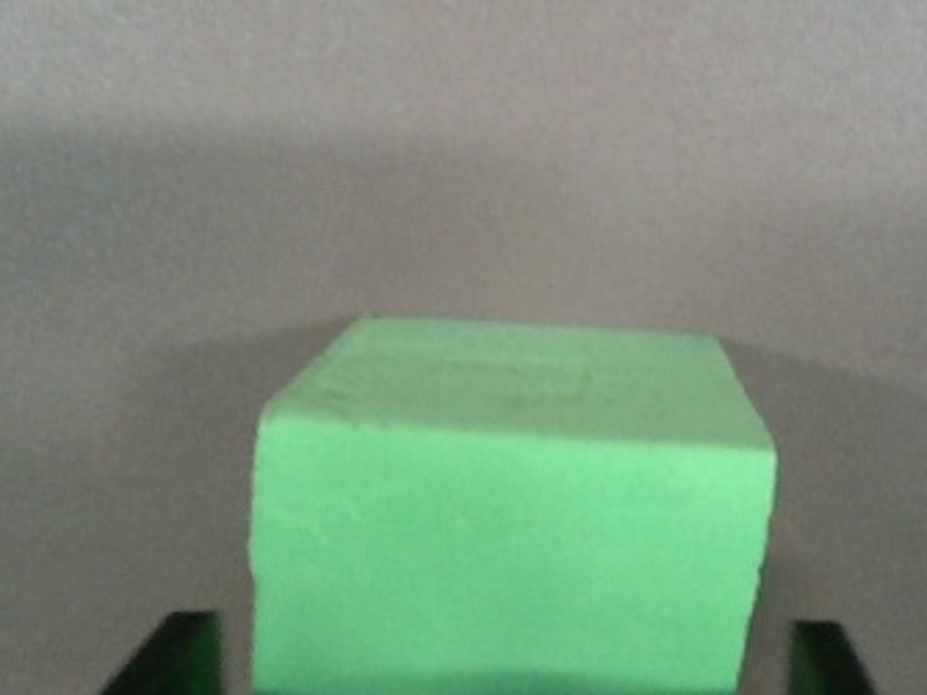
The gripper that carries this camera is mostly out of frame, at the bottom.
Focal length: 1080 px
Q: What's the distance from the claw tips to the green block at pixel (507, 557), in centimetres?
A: 5
